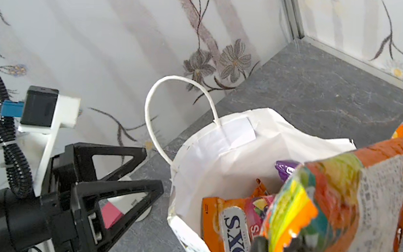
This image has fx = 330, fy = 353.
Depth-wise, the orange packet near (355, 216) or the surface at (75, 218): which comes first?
orange packet near (355, 216)
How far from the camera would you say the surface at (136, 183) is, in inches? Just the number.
14.2
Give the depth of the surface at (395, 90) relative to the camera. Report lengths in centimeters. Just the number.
64.2
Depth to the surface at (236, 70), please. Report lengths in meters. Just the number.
0.878
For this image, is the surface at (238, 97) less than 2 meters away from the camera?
Yep
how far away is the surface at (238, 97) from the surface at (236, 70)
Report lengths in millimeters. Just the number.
96
